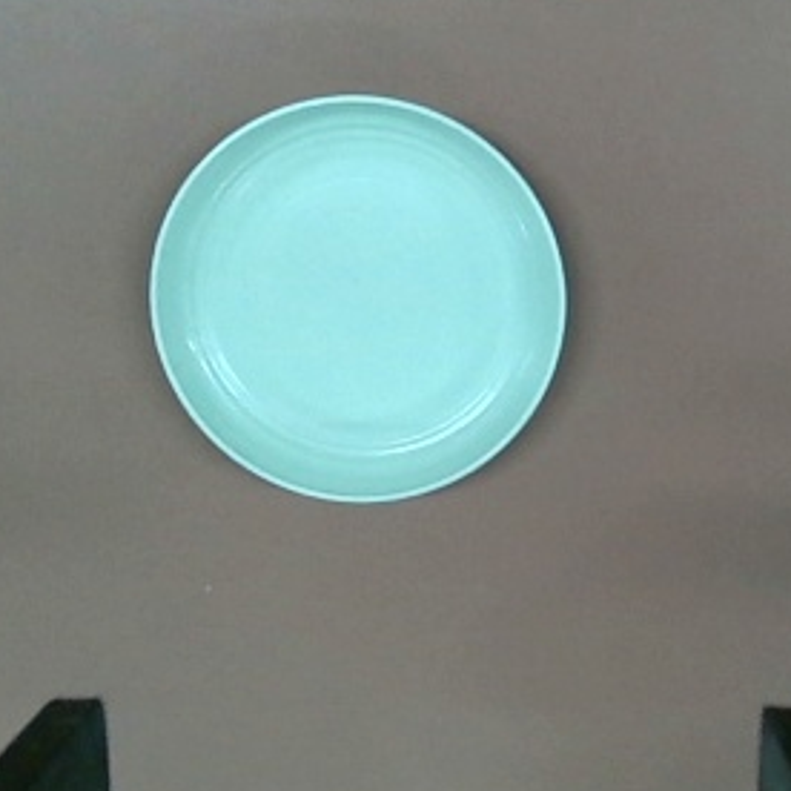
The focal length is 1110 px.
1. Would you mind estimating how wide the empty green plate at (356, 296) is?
20.1 centimeters
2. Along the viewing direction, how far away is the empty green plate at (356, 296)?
55.3 centimeters
